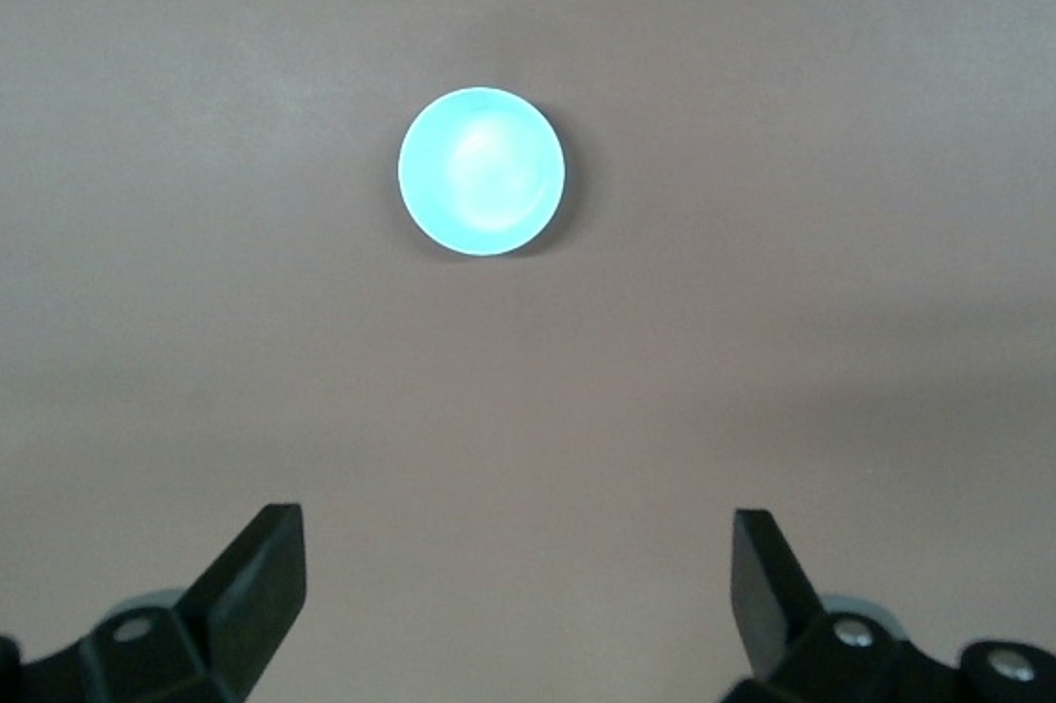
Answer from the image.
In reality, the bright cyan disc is 12.2 cm wide.
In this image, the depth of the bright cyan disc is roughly 56.6 cm.
